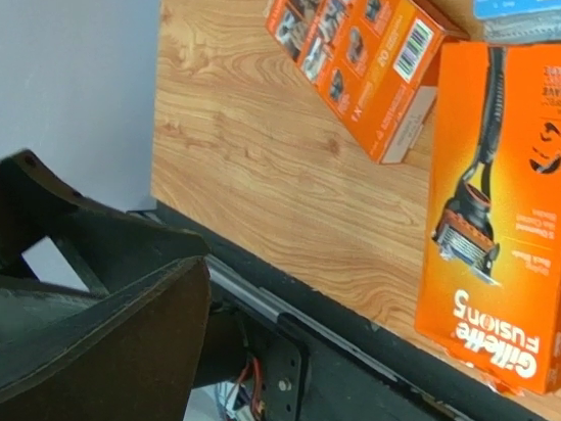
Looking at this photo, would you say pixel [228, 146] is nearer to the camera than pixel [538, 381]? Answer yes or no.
no

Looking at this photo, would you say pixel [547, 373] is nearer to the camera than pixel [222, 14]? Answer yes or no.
yes

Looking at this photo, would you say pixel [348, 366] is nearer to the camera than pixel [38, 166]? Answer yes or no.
no

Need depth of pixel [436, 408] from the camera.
Looks like 435 mm.

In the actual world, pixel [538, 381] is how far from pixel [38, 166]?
299 mm or so.

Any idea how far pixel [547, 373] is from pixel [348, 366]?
Estimated: 199 mm.

